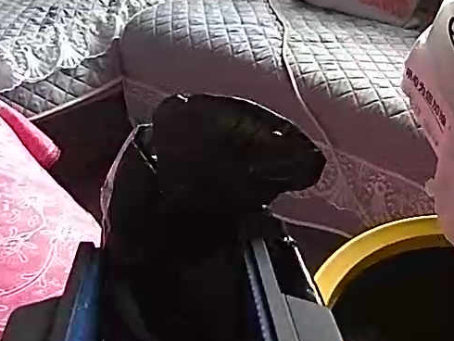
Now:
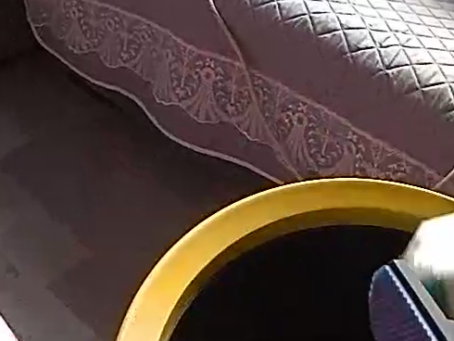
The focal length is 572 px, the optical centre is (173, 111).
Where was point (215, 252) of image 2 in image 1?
[347, 268]
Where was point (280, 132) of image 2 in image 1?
[363, 200]
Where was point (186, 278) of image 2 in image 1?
[332, 285]
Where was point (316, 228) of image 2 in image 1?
[408, 251]
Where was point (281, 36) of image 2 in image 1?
[359, 120]
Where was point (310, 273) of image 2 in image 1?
[407, 284]
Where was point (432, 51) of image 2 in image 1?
out of view
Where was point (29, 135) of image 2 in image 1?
hidden
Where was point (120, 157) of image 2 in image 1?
hidden
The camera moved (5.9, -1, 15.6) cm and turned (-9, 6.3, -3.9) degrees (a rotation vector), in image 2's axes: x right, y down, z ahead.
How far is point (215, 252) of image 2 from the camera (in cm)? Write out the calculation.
In image 1: (347, 268)
Lens distortion: too large to triangulate
Estimated depth ≈ 28.0 cm
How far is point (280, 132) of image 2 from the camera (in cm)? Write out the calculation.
In image 1: (363, 200)
Lens distortion: too large to triangulate
Estimated depth ≈ 76.0 cm
